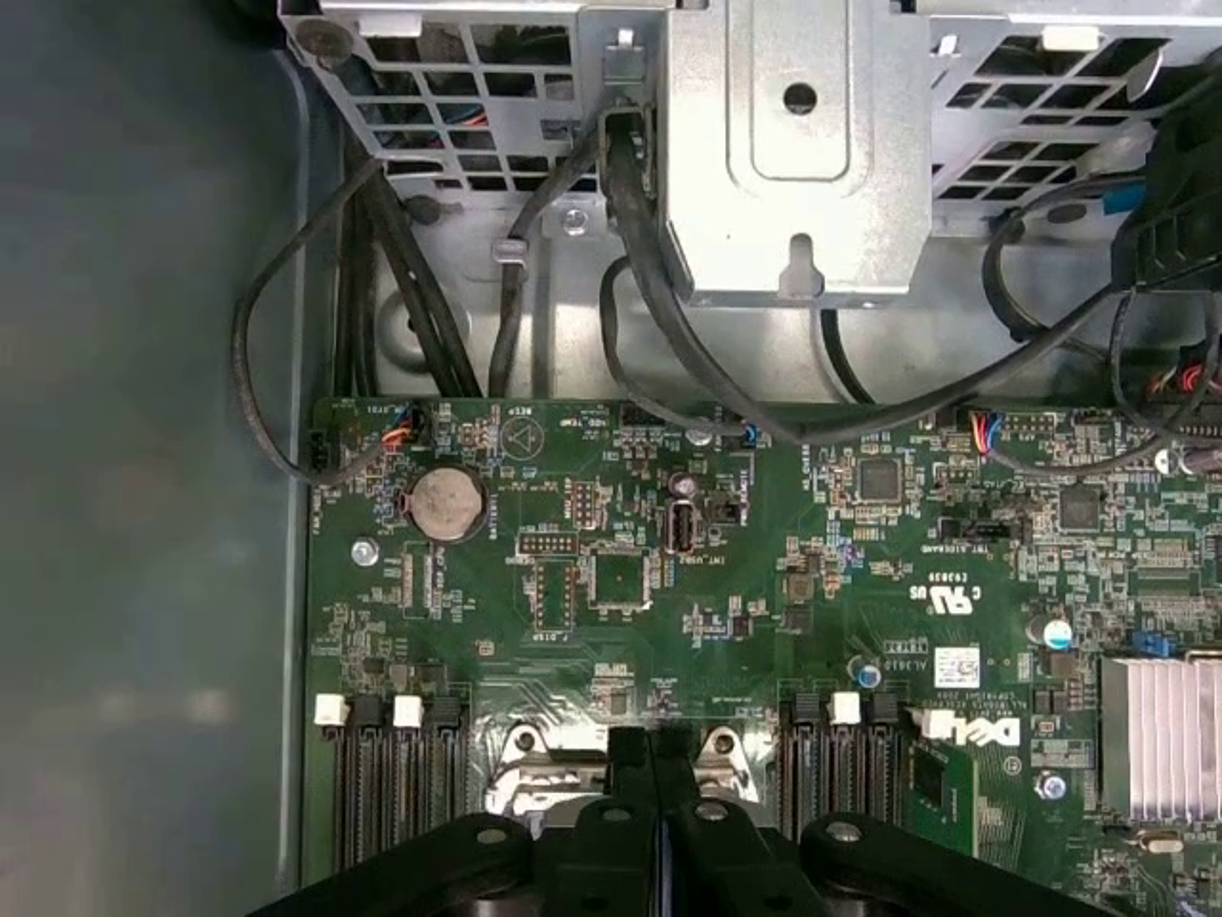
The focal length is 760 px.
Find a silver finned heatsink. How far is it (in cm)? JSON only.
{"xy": [1159, 702], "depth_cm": 20.4}
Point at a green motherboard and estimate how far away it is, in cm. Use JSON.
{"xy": [881, 621], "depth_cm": 21.5}
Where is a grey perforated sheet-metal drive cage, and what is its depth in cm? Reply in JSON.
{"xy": [842, 144], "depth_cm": 13.7}
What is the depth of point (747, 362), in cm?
23.0
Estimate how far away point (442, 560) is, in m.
0.215
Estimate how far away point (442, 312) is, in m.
0.225
